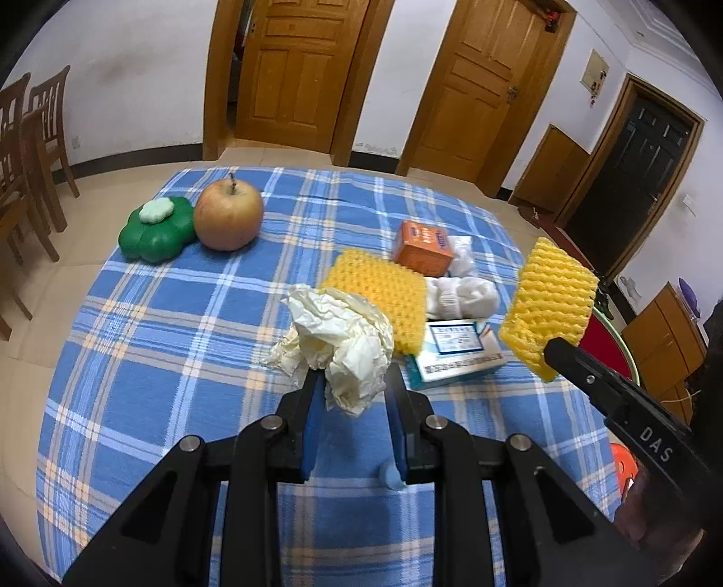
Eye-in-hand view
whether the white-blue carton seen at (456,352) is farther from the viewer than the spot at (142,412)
Yep.
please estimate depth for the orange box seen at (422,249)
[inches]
Approx. 9.7 in.
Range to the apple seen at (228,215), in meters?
Approx. 0.209 m.
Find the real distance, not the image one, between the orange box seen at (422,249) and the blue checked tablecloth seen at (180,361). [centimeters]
Approx. 22.0 cm.
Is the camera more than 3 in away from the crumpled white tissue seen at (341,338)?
Yep.
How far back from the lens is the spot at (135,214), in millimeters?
Approx. 210 mm.
